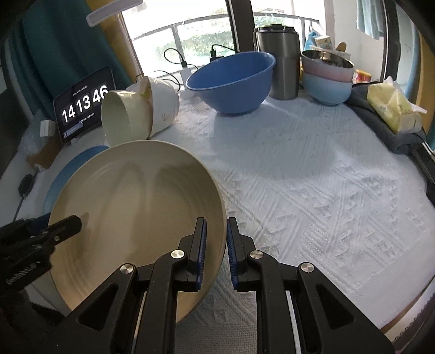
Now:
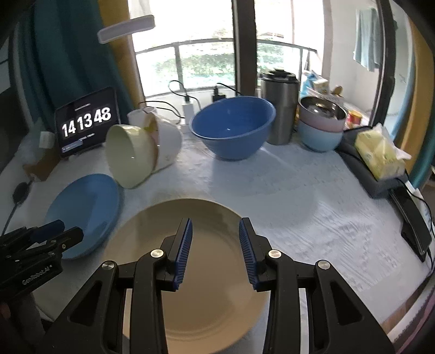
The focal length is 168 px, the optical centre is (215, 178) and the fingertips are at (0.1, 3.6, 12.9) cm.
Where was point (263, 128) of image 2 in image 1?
[264, 72]
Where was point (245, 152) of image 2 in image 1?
[247, 103]
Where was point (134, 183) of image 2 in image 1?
[130, 146]
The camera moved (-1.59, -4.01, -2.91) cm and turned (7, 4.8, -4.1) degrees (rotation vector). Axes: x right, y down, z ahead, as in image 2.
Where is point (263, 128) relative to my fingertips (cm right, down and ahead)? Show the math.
Match in image 1: (264, 72)
Lens distortion: too large to triangulate
Depth ~ 24.8 cm
Right of the camera ~ 7.6 cm
Down from the camera ~ -7.8 cm
Offset = (right, down, depth) - fingertips = (7.6, -7.8, 24.8) - (0.1, 3.6, 12.9) = (7.5, -11.4, 11.9) cm
Between the fingers? no
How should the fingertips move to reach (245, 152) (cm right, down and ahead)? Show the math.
Match in image 1: (247, 103)
Lens distortion: too large to triangulate
Depth ~ 29.2 cm
Right of the camera ~ 5.4 cm
Down from the camera ~ -4.6 cm
Offset = (right, down, depth) - fingertips = (5.4, -4.6, 29.2) - (0.1, 3.6, 12.9) = (5.3, -8.2, 16.3) cm
Between the fingers? no
